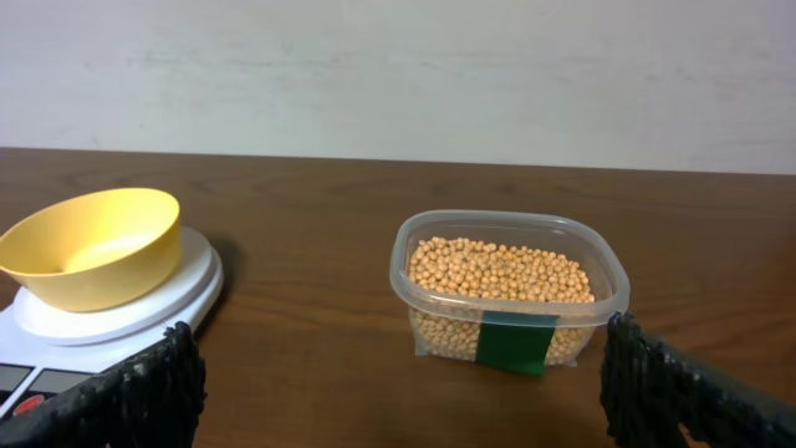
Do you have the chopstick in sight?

No.

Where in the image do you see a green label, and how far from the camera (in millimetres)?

(519, 345), 270 mm

